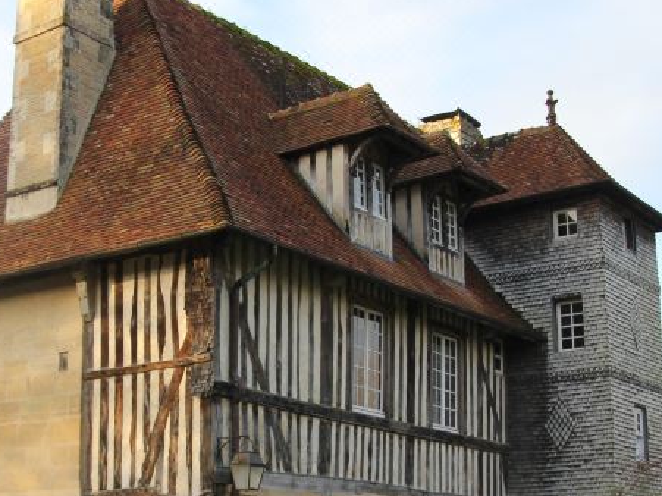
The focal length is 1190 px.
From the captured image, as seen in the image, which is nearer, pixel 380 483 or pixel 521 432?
pixel 380 483

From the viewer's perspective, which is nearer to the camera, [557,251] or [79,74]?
[79,74]

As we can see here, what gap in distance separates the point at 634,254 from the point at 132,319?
10029 millimetres

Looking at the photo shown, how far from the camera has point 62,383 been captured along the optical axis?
13.9m

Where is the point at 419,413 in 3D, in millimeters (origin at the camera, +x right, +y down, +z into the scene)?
(1195, 2245, 16207)

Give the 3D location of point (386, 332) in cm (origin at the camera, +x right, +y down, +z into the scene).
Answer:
(73, 111, 1573)

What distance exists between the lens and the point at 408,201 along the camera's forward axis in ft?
56.7

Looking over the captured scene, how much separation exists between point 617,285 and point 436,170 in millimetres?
4090

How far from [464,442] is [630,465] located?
282cm

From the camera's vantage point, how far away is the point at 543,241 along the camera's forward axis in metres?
19.5

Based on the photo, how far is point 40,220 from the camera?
14.5 m

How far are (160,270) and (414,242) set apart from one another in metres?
4.92

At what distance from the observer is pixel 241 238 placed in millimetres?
13326

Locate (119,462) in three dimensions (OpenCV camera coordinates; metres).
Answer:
(-2.37, 2.41, 13.15)

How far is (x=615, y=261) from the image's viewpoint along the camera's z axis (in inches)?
765

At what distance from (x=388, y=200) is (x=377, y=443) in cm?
323

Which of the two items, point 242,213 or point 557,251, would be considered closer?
point 242,213

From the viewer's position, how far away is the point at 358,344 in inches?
597

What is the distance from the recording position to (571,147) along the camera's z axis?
2038 centimetres

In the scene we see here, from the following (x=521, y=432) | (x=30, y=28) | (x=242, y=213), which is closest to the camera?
(x=242, y=213)

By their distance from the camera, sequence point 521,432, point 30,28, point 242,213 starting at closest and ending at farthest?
point 242,213, point 30,28, point 521,432

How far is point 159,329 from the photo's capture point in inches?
518

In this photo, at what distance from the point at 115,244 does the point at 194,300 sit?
111 centimetres
